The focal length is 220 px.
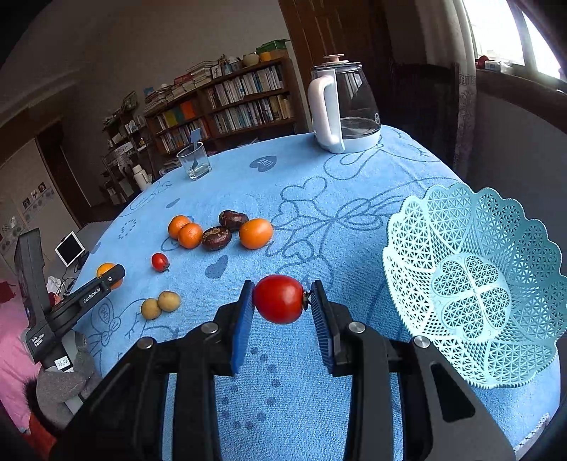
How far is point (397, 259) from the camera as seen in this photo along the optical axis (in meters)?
0.166

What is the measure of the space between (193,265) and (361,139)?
1.240 ft

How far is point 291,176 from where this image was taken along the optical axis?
14.85 inches

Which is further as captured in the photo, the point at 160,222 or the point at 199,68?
the point at 199,68

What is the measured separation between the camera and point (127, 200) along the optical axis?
1.800 metres

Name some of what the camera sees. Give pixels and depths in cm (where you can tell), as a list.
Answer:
- blue cloth [319, 220]: 27.7 cm
- basket [475, 284]
- tomato [279, 299]: 11.0 cm

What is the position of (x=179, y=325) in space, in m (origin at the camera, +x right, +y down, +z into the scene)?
(-0.114, 0.104, 0.209)

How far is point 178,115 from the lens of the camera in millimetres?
1820

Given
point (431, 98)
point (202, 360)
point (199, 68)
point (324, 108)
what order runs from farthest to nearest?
point (199, 68) → point (431, 98) → point (324, 108) → point (202, 360)

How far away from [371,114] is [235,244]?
0.362 m

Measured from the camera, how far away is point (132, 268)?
11.93 inches

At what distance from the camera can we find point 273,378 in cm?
15.0

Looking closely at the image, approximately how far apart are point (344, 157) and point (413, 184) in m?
0.152

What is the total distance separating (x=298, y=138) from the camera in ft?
1.704

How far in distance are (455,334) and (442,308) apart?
2.9 centimetres

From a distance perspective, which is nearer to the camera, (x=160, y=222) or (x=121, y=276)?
(x=121, y=276)

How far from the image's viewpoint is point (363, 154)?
38.4 centimetres

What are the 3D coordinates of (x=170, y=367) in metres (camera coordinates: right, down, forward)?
(-0.041, 0.050, 0.061)
